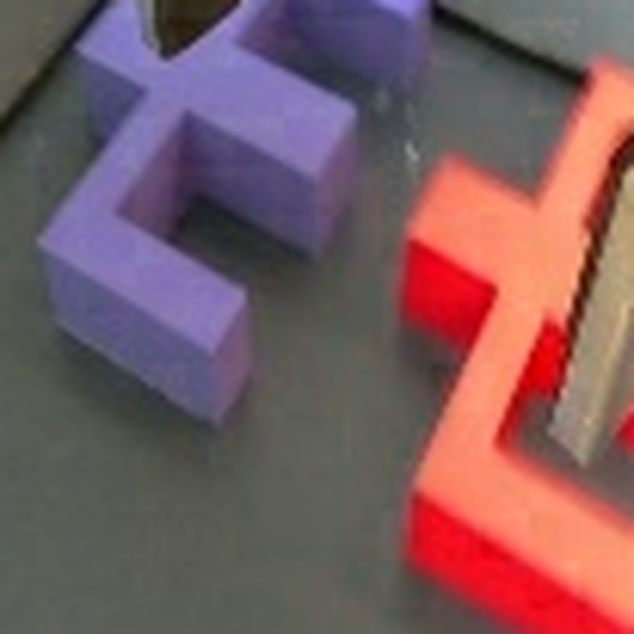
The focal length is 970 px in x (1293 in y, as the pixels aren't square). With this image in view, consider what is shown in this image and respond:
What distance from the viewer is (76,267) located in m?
0.30

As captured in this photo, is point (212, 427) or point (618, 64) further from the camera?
point (618, 64)

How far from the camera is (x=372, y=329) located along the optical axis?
33.0cm

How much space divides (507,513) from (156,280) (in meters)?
0.12

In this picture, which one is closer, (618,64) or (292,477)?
(292,477)

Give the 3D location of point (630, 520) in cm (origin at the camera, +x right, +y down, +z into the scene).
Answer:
(9.7, 4.7, 29.6)

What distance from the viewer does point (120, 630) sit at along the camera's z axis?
0.28 m

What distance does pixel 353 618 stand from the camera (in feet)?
0.92

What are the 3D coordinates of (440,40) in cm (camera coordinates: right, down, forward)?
(5.1, -8.5, 40.2)

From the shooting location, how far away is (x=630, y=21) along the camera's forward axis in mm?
378

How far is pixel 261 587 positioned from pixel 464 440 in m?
0.07

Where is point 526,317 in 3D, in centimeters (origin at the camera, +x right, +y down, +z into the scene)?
(6.4, 0.0, 29.5)

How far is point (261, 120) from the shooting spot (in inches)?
13.19

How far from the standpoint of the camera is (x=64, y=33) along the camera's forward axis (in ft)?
1.28

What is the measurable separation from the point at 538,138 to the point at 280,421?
0.459ft

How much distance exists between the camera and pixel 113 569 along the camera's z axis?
28.6 cm

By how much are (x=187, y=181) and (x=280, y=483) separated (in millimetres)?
98

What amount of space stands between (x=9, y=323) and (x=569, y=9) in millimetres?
233

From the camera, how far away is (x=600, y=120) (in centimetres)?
33.7

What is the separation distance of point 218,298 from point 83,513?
0.07 meters
